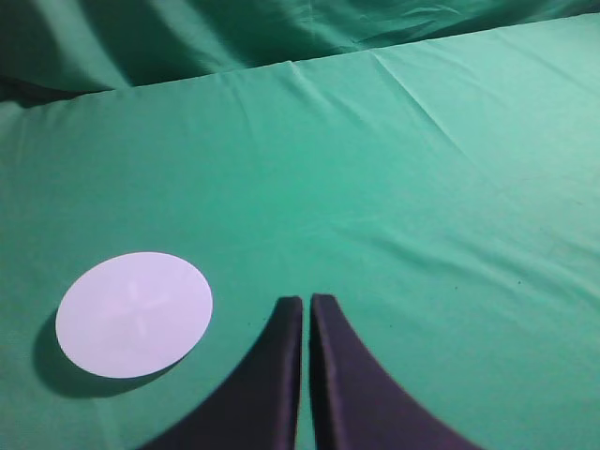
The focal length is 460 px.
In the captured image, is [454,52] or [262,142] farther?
[454,52]

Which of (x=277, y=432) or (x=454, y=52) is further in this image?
(x=454, y=52)

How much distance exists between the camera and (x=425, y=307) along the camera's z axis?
1.225ft

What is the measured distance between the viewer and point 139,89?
0.666m

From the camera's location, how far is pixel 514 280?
388 mm

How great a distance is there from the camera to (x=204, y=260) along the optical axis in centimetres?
42.1

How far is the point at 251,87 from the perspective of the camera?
656 mm

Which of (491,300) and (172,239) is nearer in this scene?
(491,300)

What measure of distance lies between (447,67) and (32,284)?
1.926ft

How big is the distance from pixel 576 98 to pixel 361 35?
0.330m

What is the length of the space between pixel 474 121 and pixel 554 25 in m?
0.337

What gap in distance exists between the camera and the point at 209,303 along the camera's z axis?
381 mm

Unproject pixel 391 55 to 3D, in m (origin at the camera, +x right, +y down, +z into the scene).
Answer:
(0.140, -0.235, 0.710)

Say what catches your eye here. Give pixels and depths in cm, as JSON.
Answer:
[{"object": "table", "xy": [394, 169], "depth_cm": 50.7}, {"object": "round white plate", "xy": [134, 314], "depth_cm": 37.1}]

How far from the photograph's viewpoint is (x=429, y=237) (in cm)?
42.8

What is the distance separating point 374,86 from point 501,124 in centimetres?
17.5

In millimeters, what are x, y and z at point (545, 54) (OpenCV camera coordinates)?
(360, -227, 684)

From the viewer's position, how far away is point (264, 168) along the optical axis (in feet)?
1.702
